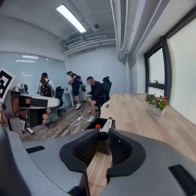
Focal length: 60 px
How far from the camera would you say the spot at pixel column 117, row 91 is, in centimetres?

279 cm

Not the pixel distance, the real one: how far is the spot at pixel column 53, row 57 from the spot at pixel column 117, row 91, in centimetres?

328 cm

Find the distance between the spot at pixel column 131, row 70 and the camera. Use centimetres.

212 cm

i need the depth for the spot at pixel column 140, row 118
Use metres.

0.38 m

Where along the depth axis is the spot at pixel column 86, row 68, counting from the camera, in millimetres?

2966 mm

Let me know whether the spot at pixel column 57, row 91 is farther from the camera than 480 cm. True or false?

false

